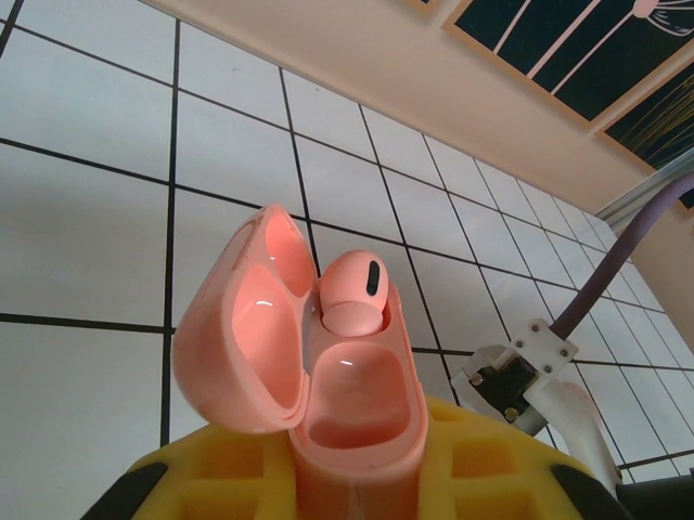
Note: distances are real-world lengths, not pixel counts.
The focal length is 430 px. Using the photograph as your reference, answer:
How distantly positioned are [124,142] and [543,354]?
0.262 m

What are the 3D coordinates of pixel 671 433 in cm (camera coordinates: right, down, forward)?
(36.4, 19.1, 47.3)

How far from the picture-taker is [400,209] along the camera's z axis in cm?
40.8

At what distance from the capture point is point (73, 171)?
0.768 feet

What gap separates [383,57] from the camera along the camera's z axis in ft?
1.606

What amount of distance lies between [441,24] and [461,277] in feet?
0.942

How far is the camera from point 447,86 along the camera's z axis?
1.767 ft

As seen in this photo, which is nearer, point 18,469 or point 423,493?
point 423,493

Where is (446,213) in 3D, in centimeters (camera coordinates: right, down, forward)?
(10.8, -5.2, 45.7)

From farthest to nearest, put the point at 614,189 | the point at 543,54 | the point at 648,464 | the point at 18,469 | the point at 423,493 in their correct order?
the point at 614,189 > the point at 543,54 > the point at 648,464 > the point at 18,469 > the point at 423,493

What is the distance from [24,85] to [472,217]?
0.415 metres

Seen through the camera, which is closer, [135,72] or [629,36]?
[135,72]

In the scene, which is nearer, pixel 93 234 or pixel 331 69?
pixel 93 234

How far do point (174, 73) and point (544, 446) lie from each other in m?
0.357

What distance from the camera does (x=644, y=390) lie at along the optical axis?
49.4 cm

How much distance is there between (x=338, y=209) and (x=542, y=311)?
0.260 meters

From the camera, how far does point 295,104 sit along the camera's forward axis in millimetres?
405

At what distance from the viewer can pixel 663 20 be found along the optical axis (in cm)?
52.4

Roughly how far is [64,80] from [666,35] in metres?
0.671

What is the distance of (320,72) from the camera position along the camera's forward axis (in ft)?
1.613

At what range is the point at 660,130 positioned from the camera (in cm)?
69.3

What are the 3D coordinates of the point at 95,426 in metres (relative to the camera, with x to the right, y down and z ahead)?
(-0.103, 0.068, 0.176)

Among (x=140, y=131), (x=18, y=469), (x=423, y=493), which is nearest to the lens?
(x=423, y=493)
